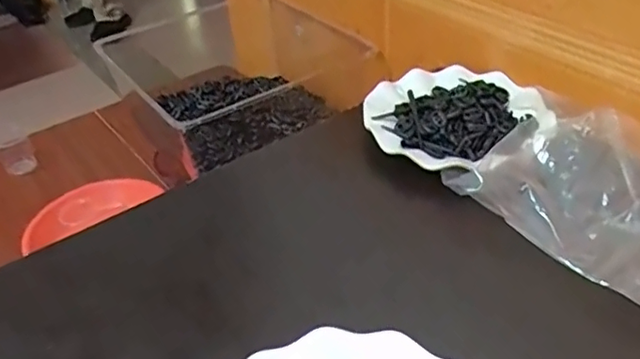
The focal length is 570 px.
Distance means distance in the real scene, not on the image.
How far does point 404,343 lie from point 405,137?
24.2 cm

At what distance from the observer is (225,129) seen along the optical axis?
80.7 cm

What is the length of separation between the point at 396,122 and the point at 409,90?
4.8cm

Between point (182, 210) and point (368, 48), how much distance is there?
36.4 cm

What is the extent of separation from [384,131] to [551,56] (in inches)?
8.65

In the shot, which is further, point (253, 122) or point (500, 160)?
point (253, 122)

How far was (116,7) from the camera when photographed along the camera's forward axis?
2566 millimetres

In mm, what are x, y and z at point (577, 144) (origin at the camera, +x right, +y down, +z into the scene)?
(227, -31, 496)

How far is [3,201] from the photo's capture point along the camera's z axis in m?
0.939

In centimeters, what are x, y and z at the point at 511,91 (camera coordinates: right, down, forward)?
(20.6, -9.4, 60.6)

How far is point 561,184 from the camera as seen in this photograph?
485 mm

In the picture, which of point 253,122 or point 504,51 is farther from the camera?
point 253,122

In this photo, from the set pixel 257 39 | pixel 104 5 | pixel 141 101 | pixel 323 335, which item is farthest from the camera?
pixel 104 5

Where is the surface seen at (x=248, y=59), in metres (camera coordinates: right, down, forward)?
(-0.162, -0.273, 1.308)

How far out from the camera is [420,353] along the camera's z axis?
0.363 meters

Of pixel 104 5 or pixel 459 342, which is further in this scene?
pixel 104 5

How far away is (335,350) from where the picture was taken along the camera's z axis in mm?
370

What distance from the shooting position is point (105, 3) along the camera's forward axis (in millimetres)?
2386

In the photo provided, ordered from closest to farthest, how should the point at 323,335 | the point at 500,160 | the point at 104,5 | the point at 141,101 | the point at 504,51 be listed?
the point at 323,335
the point at 500,160
the point at 504,51
the point at 141,101
the point at 104,5

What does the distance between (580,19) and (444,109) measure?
15.5 centimetres

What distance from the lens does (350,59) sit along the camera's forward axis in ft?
2.682

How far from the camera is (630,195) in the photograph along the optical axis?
465 mm

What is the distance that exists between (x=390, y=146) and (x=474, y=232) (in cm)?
11.6
